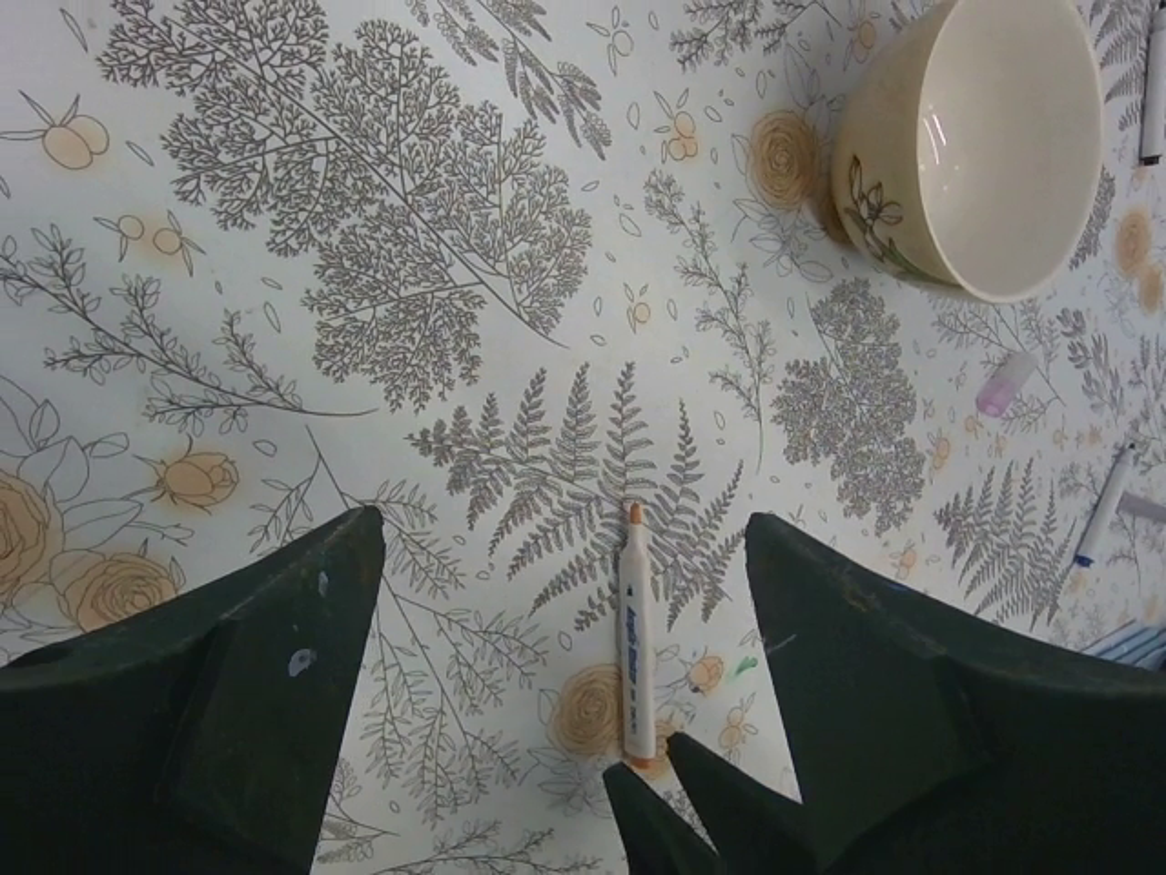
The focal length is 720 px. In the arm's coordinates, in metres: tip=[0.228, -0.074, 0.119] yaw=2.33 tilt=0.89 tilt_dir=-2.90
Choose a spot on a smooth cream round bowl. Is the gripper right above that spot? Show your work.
Smooth cream round bowl: pixel (970, 141)
Spot straight below the gripper: (404, 461)
Error right in the picture ≈ 0.236 m
Error up in the picture ≈ 0.126 m
Picture right, in the arm's axes = (cos(yaw), sin(yaw)) = (cos(2.33), sin(2.33)) = (-0.688, 0.725)
Picture up, in the arm's axes = (-sin(yaw), cos(yaw)) = (-0.725, -0.688)
Move = error right × picture right + error up × picture up = 0.236 × (-0.688, 0.725) + 0.126 × (-0.725, -0.688) = (-0.254, 0.084) m
Target = tip + move = (0.228, -0.074) + (-0.254, 0.084) = (-0.026, 0.010) m
Distance to move = √((-0.254)² + 0.084²) = 0.268 m
Lined up (within 0.02 m)? 0.268 ≥ 0.02, so no
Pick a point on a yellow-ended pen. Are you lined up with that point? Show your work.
Yellow-ended pen: pixel (638, 651)
Spot straight below the gripper: (404, 461)
Error right in the picture ≈ 0.095 m
Error up in the picture ≈ -0.086 m
Picture right, in the arm's axes = (cos(yaw), sin(yaw)) = (cos(2.33), sin(2.33)) = (-0.688, 0.725)
Picture up, in the arm's axes = (-sin(yaw), cos(yaw)) = (-0.725, -0.688)
Move = error right × picture right + error up × picture up = 0.095 × (-0.688, 0.725) + (-0.086) × (-0.725, -0.688) = (-0.003, 0.128) m
Target = tip + move = (0.228, -0.074) + (-0.003, 0.128) = (0.225, 0.054) m
Distance to move = √((-0.003)² + 0.128²) = 0.128 m
Lined up (within 0.02 m)? 0.128 ≥ 0.02, so no
